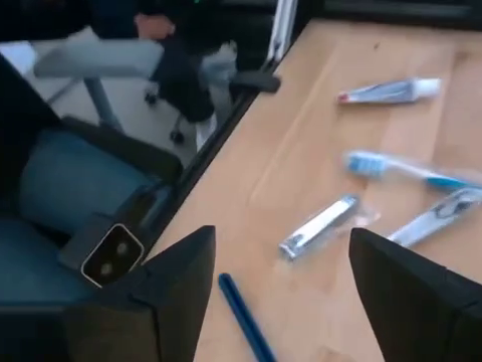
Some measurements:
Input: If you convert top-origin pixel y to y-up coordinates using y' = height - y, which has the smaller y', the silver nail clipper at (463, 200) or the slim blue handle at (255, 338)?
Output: the slim blue handle
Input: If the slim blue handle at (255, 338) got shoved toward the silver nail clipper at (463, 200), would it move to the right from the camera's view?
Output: yes
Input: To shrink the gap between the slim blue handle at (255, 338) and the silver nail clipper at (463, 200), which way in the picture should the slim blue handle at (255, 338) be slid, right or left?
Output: right
